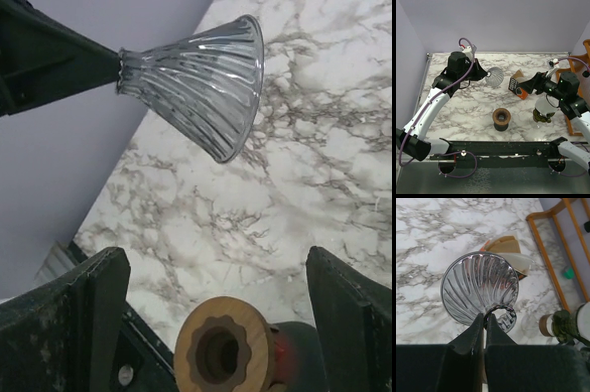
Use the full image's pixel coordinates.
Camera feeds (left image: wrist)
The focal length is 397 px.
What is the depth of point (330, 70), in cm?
56.8
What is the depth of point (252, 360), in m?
0.317
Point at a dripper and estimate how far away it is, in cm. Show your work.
Pixel: (203, 80)
Endpoints: (183, 40), (218, 163)
Apparent size = sqrt((218 - 183)^2 + (163 - 40)^2) = 128 px
Actual size: about 8.7 cm
Depth = focal length * actual size / apparent size = 397 * 8.7 / 128 = 27.0 cm
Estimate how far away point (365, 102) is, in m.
0.514
